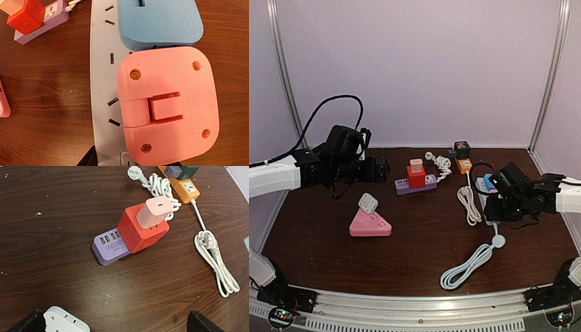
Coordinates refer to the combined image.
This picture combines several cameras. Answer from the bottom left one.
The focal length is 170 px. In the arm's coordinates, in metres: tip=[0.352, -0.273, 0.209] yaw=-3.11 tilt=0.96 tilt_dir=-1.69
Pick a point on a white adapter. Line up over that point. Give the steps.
White adapter: pixel (65, 329)
Where the gripper would land: (90, 321)
Offset right in the picture ≈ -0.037 m
Offset up in the picture ≈ -0.014 m
Picture right, in the arm's axes = (cos(yaw), sin(yaw)) = (cos(-3.11), sin(-3.11)) = (-1.000, -0.032)
Picture up, in the arm's axes = (-sin(yaw), cos(yaw)) = (0.032, -1.000)
Move = offset right × picture right + offset up × picture up = -0.037 × (-1.000, -0.032) + (-0.014) × (0.032, -1.000) = (0.037, 0.015) m
Goal = tip + move = (0.352, -0.273) + (0.037, 0.015) = (0.389, -0.258) m
Length of the move = √(0.037² + 0.015²) = 0.040 m
Lined up before the move (within 0.02 m)? 0.040 ≥ 0.02, so no
